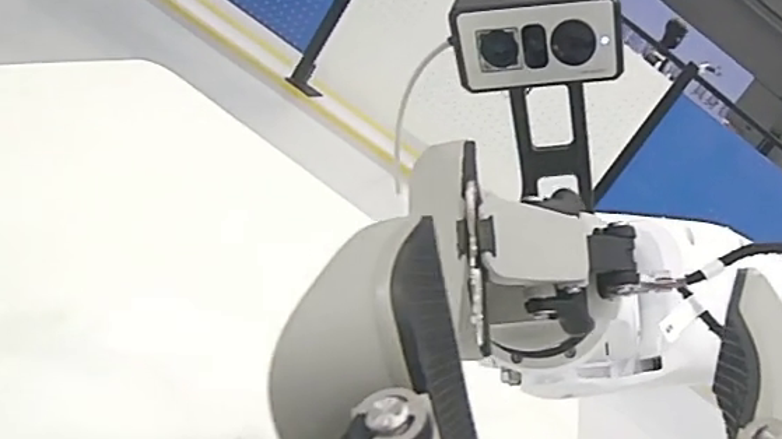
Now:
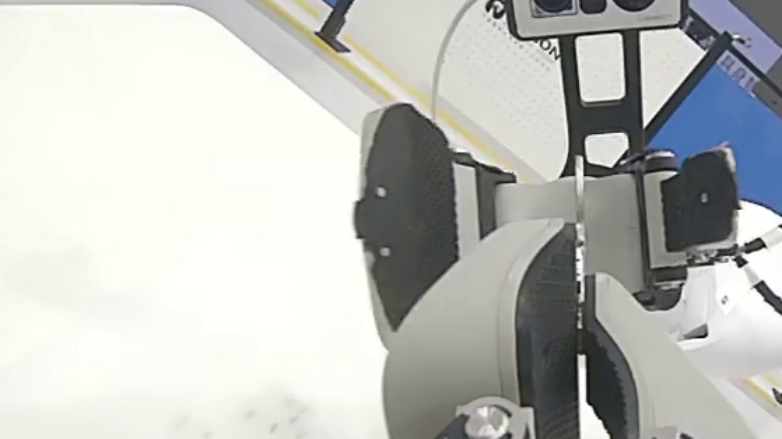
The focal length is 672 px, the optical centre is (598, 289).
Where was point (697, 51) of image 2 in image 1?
[663, 82]
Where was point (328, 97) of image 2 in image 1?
[295, 146]
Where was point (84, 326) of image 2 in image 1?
[38, 378]
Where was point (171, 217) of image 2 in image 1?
[127, 268]
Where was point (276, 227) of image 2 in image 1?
[234, 273]
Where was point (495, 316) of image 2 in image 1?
moved
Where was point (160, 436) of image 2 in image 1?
out of view
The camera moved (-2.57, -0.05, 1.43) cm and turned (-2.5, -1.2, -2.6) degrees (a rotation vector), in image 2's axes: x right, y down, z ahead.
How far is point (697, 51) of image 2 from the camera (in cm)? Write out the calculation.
In image 1: (663, 82)
Lens distortion: small
Corrected for the turn = (663, 82) rotated by (2.5, 1.2, 2.6) degrees = (688, 52)
Disparity in x = 688 - 697 = -9 px, too small to triangulate
Depth ~ 306.2 cm
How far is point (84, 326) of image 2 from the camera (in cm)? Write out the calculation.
In image 1: (38, 378)
Lens distortion: too large to triangulate
Depth ~ 32.1 cm
